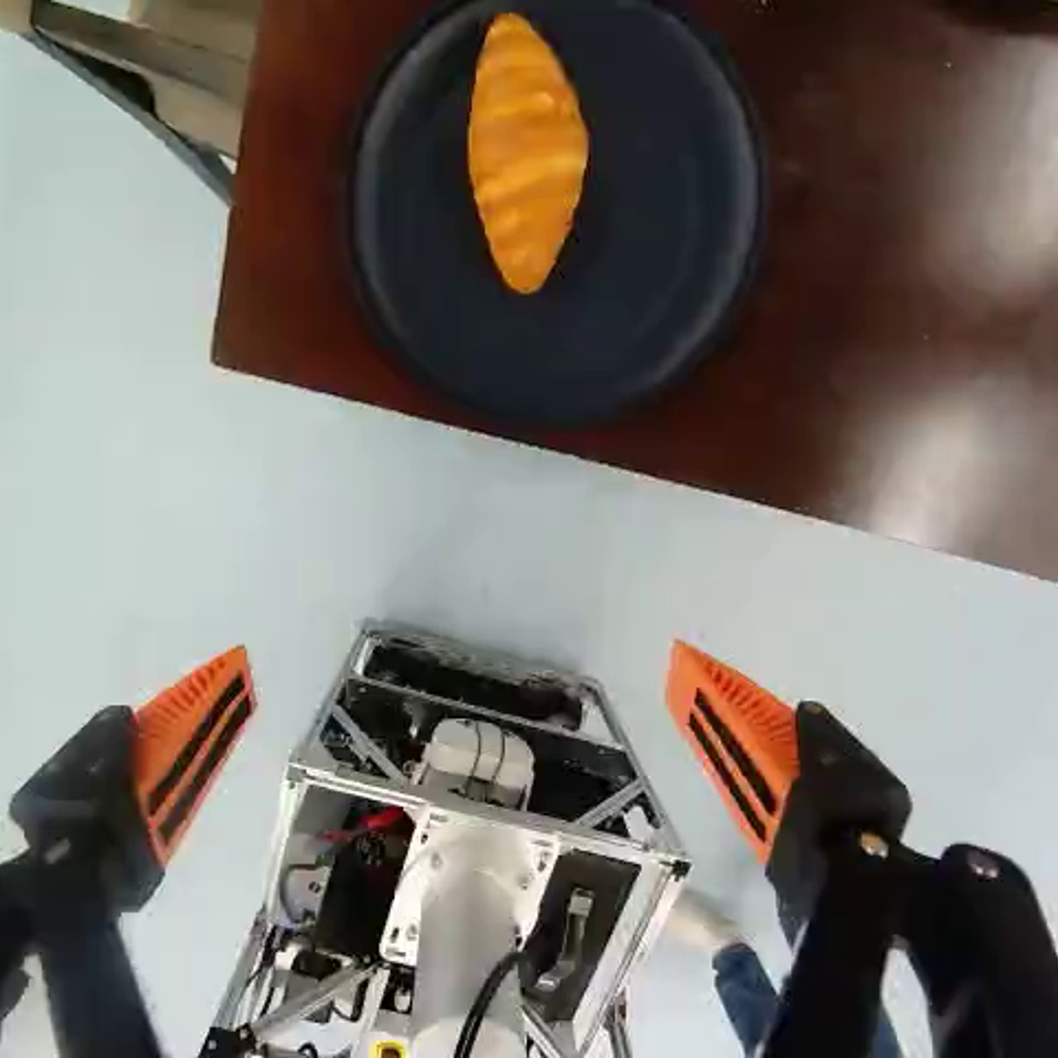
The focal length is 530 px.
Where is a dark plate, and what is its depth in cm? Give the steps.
Location: (660, 265)
Edges: (347, 213), (761, 213)
Span in pixels = 761 - 347 = 414 px
Actual span ≈ 26.0 cm
Depth = focal length × actual span / span in pixels = 530 × 26.0 / 414 = 33.3 cm
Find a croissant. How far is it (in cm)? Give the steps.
Location: (530, 155)
Edges: (468, 153), (587, 153)
Span in pixels = 587 - 468 = 119 px
Actual span ≈ 6.8 cm
Depth = focal length × actual span / span in pixels = 530 × 6.8 / 119 = 30.3 cm
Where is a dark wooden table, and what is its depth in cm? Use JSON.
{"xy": [814, 331], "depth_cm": 35.6}
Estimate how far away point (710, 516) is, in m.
1.079
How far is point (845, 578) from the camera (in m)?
1.113
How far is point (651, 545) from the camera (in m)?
1.097
